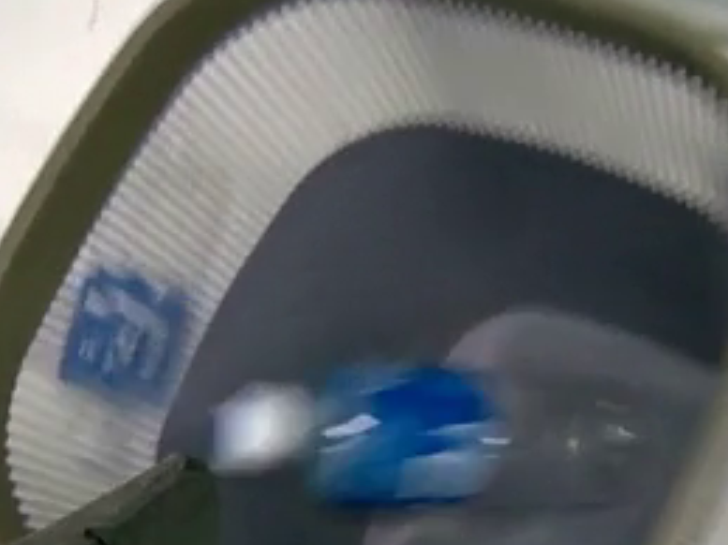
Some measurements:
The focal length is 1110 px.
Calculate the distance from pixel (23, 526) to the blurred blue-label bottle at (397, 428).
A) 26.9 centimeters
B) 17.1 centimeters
B)
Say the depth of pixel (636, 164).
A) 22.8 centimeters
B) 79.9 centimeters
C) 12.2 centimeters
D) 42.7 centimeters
D)
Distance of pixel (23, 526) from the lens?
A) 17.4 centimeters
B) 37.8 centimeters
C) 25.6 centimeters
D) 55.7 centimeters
B)
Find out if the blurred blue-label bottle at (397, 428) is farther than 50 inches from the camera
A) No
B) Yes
A)
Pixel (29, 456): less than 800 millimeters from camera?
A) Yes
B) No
A)
